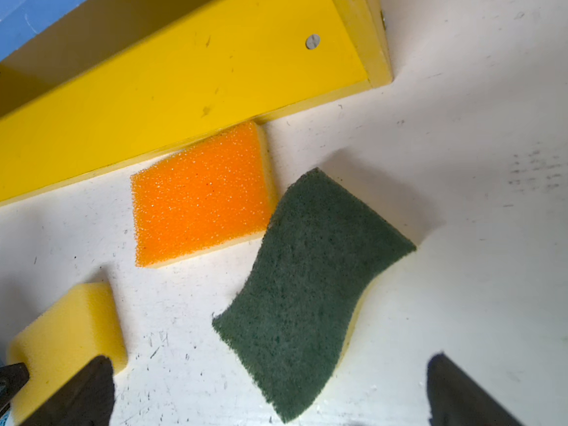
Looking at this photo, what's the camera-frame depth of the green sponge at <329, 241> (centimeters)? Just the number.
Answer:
17.5
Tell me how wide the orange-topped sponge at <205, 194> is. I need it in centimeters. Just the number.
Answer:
7.1
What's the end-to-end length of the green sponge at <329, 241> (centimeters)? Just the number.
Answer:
11.0
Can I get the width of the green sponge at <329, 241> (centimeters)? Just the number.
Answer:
6.1
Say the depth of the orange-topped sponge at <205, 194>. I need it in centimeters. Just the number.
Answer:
22.6
